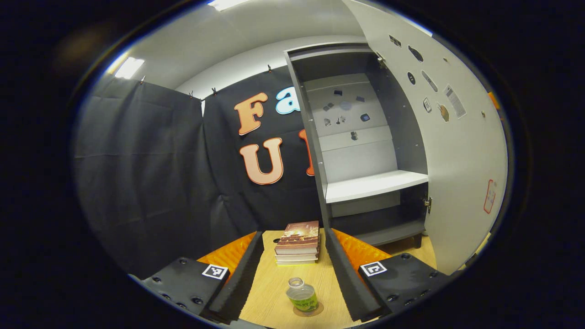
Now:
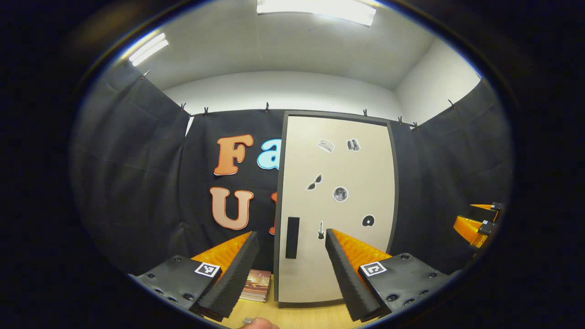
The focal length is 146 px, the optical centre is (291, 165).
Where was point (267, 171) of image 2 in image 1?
[288, 115]
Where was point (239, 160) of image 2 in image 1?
[259, 114]
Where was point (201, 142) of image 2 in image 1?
[219, 115]
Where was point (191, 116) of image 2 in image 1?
[202, 100]
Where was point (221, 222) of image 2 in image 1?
[258, 180]
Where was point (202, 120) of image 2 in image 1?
[214, 99]
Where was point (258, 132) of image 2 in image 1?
[269, 88]
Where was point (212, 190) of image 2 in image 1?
[241, 150]
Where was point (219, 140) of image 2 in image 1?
[236, 107]
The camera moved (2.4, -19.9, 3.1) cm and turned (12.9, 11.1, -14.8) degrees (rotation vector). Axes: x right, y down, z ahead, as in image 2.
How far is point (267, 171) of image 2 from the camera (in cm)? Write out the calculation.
Same point in image 1: (288, 115)
Lens distortion: too large to triangulate
Estimated depth ≈ 87.7 cm
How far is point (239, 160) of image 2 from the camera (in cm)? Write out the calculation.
Same point in image 1: (259, 114)
Lens distortion: too large to triangulate
Estimated depth ≈ 91.1 cm
